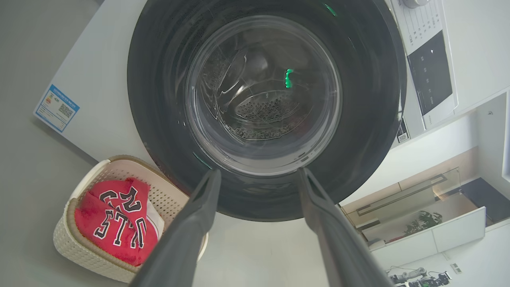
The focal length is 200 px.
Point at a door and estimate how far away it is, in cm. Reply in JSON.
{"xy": [159, 100], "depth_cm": 35.7}
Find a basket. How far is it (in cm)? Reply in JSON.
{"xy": [71, 243], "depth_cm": 27.6}
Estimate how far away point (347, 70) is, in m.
0.351
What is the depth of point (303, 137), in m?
0.438
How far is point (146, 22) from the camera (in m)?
0.295
